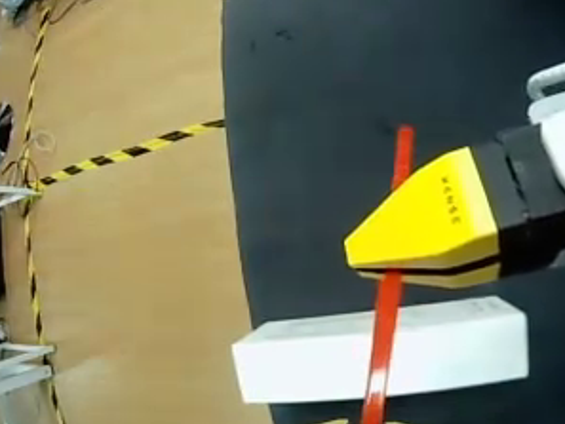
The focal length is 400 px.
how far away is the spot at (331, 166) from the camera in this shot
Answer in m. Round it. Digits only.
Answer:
0.47
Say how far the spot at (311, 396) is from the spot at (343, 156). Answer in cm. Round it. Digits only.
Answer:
27
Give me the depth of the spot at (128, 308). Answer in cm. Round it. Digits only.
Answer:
147
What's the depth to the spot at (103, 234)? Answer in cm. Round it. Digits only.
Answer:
153
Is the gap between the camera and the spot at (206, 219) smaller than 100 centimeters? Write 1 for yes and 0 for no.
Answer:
0
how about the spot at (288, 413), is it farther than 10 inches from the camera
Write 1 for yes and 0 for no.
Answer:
1
